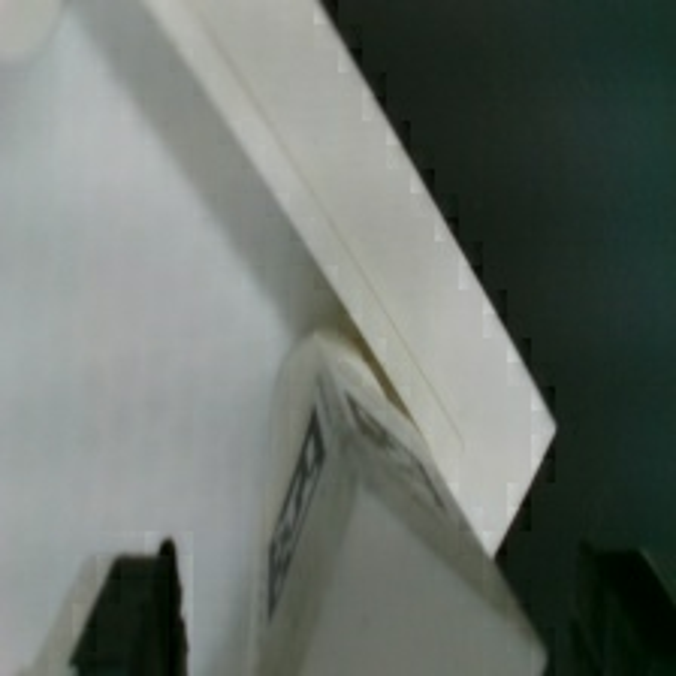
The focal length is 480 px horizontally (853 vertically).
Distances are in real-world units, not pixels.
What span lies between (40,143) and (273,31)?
7.1cm

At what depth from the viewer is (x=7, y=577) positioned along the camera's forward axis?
0.144 m

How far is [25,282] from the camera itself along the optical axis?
0.447ft

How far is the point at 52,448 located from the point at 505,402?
0.132 meters

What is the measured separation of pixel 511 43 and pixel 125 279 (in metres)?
0.126

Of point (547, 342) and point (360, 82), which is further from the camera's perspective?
point (547, 342)

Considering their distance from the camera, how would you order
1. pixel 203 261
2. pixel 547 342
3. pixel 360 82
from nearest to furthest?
pixel 360 82 < pixel 203 261 < pixel 547 342

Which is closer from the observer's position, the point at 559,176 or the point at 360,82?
the point at 360,82

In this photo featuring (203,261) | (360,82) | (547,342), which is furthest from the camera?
(547,342)

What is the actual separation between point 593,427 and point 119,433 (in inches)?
6.23

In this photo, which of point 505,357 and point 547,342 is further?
point 547,342

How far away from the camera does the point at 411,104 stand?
0.149 meters

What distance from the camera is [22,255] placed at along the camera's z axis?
0.135m

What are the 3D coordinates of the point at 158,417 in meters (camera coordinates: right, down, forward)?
(-0.056, 0.015, 0.146)

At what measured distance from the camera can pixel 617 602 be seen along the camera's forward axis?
0.241 ft

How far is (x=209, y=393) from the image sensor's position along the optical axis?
148 mm

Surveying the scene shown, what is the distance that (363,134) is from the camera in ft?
0.397

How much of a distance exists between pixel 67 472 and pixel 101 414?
1.4 centimetres

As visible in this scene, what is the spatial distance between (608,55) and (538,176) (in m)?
0.032

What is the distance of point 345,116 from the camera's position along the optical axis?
12.0 cm

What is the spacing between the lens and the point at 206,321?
0.477 ft

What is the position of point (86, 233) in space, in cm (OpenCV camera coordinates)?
(-7.4, -1.6, 13.7)

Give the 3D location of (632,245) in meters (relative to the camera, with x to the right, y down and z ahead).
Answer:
(0.100, -0.017, 0.165)
